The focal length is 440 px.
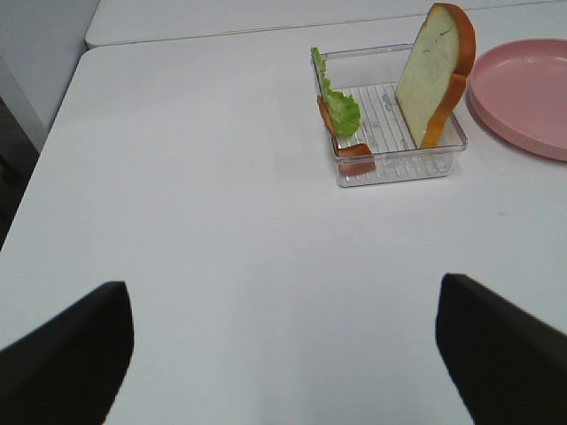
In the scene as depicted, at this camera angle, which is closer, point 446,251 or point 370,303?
point 370,303

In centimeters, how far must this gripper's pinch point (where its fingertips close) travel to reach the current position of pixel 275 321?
26.4

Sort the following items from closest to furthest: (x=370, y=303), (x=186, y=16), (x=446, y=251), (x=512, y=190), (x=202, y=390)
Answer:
(x=202, y=390)
(x=370, y=303)
(x=446, y=251)
(x=512, y=190)
(x=186, y=16)

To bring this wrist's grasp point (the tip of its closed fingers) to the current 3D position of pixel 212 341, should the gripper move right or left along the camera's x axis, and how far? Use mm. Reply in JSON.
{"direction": "left", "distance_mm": 58}

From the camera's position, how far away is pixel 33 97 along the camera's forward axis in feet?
1.791

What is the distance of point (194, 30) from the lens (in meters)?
0.699

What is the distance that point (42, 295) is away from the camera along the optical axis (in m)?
0.404

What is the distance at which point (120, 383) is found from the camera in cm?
11.4

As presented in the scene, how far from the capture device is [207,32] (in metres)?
0.694

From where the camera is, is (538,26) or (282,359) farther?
(538,26)

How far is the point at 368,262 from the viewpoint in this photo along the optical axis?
40.6 cm

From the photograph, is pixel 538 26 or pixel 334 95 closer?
pixel 334 95

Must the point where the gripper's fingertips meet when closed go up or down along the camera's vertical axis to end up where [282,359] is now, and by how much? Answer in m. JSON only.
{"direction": "down", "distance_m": 0.101}

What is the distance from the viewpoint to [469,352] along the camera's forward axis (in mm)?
103

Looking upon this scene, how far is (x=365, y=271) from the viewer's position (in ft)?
1.312

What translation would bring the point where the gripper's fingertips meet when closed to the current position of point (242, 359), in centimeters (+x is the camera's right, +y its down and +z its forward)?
(-3.2, 10.2, 23.3)

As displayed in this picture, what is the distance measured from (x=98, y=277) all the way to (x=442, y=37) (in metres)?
0.406

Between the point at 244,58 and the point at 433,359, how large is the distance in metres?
0.473

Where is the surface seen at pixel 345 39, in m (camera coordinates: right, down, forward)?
(0.096, -0.231, 0.659)

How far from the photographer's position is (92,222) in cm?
45.5

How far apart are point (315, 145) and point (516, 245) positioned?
0.231 metres

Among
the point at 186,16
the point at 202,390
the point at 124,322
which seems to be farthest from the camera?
the point at 186,16

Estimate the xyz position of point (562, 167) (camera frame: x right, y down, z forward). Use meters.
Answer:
(0.297, -0.027, 0.468)

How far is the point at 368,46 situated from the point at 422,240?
34.5 cm

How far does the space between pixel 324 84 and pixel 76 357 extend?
438 mm

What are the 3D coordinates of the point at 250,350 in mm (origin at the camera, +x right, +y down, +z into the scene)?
(-26, 128, 358)

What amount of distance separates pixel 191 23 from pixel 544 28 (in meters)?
0.536
